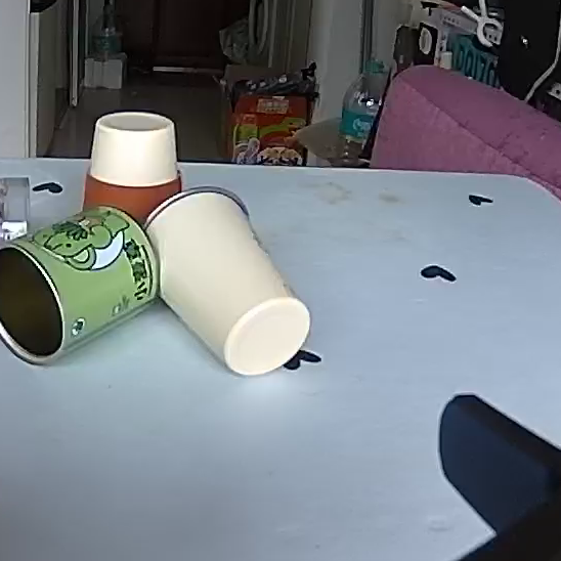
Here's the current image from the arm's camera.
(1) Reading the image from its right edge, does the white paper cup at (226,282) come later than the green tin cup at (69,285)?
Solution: No.
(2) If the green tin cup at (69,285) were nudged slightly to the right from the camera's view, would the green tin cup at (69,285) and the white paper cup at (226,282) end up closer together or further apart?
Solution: Closer together.
